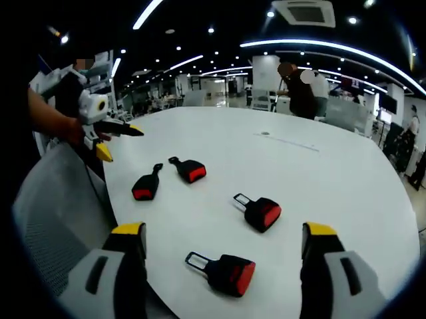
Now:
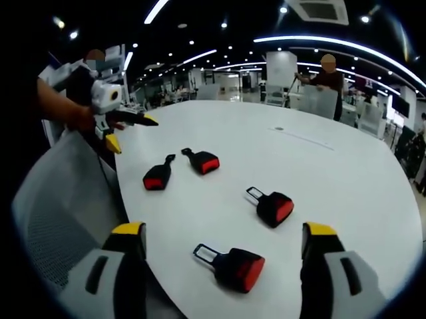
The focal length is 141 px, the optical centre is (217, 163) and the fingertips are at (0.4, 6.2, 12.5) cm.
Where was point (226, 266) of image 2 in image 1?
[218, 272]
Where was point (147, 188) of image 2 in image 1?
[136, 198]
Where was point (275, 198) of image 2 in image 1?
[262, 203]
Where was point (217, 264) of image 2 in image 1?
[209, 270]
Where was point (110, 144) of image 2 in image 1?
[100, 153]
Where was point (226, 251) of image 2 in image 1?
[217, 258]
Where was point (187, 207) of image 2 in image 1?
[176, 216]
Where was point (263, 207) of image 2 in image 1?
[250, 212]
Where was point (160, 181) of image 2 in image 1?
[149, 191]
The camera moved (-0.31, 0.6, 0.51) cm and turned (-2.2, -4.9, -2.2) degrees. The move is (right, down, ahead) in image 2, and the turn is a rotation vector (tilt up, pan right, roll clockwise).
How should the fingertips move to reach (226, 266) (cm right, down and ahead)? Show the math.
In image 1: (218, 272)
Lens distortion: too large to triangulate
Estimated depth ≈ 12.9 cm
Right of the camera ≈ 1.0 cm
Down from the camera ≈ 11.8 cm
Offset = (right, down, depth) − fingertips = (1.0, 11.8, 12.9) − (0.4, 6.2, 12.5) = (0.6, 5.6, 0.4) cm
If I closed now, would that point be between the fingertips? no
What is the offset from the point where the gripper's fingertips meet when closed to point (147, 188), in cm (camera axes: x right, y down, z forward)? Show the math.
In image 1: (136, 198)
Lens distortion: too large to triangulate
Estimated depth ≈ 28.1 cm
Right of the camera ≈ -15.5 cm
Down from the camera ≈ 5.6 cm
Offset = (right, down, depth) − fingertips = (-15.5, 5.6, 28.1) − (0.4, 6.2, 12.5) = (-15.9, -0.6, 15.6) cm
If I closed now, would that point be between the fingertips? no
